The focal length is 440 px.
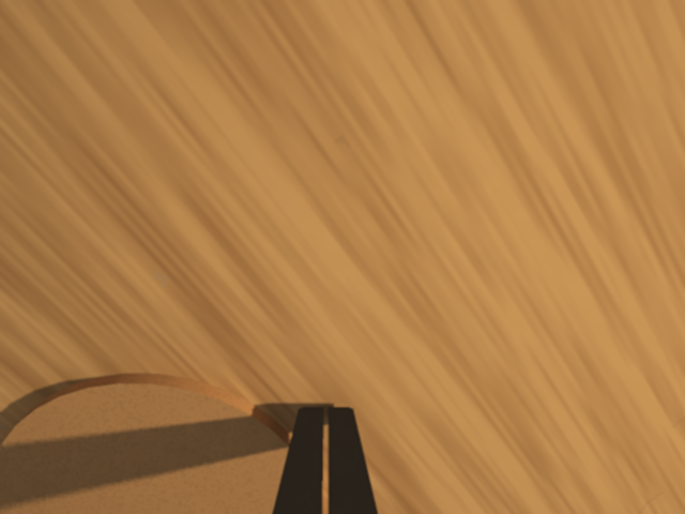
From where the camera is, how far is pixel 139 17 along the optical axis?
8.0cm

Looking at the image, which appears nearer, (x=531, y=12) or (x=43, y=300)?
(x=531, y=12)

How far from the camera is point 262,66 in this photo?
8.3cm

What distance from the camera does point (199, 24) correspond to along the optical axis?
8.0 centimetres

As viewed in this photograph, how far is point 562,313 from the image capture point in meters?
0.10

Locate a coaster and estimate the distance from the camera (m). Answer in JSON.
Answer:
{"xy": [142, 451], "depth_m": 0.111}

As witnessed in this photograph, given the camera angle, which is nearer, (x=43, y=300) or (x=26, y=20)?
(x=26, y=20)

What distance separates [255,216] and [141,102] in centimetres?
3.0

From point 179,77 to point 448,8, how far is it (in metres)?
0.05

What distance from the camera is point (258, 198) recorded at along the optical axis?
9.2cm

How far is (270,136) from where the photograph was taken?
8.7 centimetres

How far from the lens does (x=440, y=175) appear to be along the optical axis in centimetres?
9.0

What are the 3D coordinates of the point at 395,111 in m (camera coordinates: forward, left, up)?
(0.086, -0.010, 0.028)

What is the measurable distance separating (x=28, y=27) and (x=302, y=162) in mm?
55

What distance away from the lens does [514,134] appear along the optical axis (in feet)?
0.29

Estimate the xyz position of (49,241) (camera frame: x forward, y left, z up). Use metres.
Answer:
(0.095, 0.063, 0.003)

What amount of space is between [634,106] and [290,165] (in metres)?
0.07
